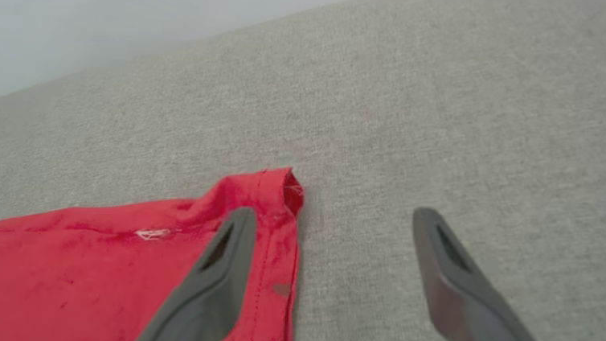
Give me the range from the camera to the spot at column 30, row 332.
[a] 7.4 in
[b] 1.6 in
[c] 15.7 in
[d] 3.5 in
a

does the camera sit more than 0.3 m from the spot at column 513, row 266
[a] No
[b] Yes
a

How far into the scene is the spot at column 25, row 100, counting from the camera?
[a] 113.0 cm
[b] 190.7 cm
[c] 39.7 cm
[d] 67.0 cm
c

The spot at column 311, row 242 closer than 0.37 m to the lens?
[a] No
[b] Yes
b

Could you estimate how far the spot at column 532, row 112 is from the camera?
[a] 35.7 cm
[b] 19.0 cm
b

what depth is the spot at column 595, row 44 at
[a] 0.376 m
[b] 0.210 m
b

